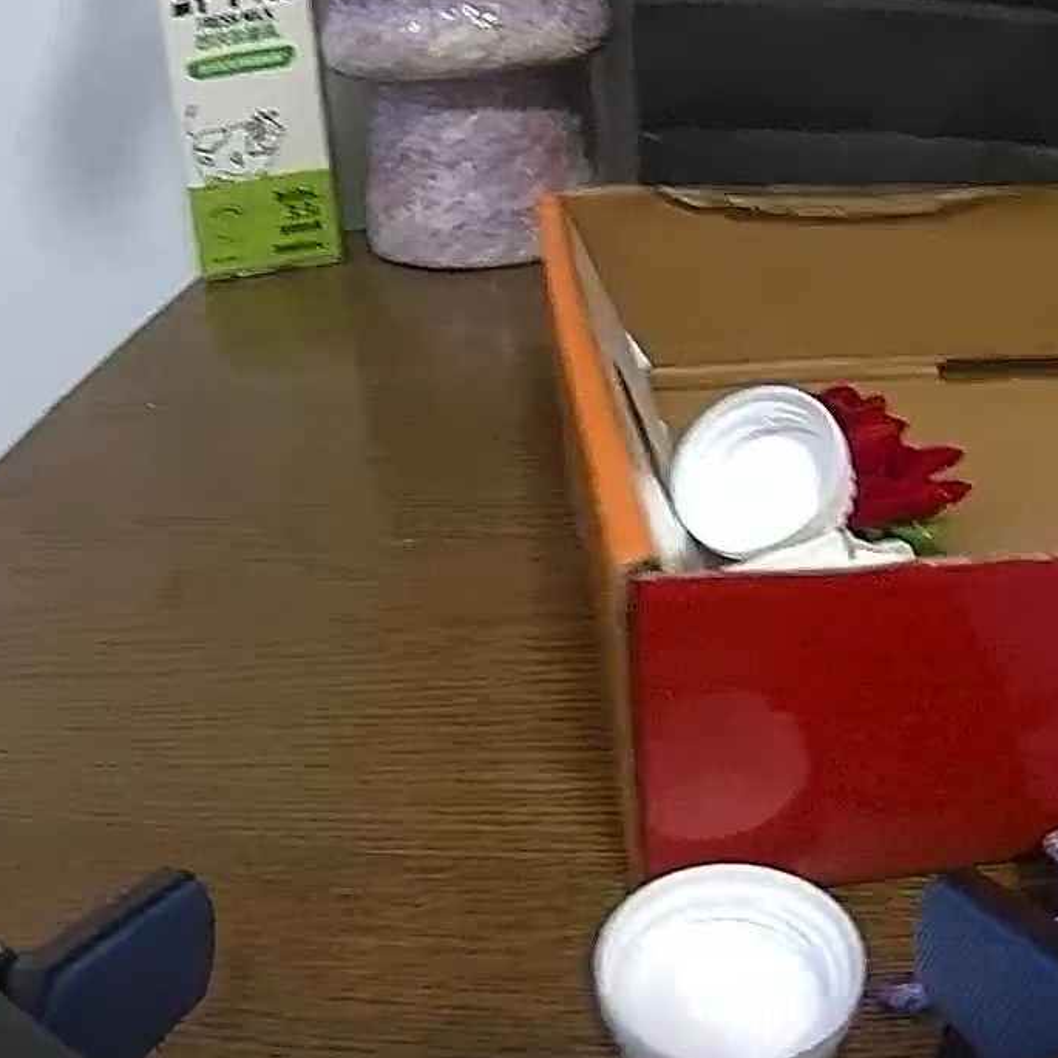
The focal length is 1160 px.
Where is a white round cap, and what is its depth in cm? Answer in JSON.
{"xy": [726, 975], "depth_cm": 16.6}
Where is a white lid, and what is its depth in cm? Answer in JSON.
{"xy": [760, 465], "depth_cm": 25.7}
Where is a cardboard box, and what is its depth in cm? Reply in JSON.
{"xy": [915, 717], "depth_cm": 17.3}
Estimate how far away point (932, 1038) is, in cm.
17.2
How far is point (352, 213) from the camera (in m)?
0.566
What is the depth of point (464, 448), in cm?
36.0
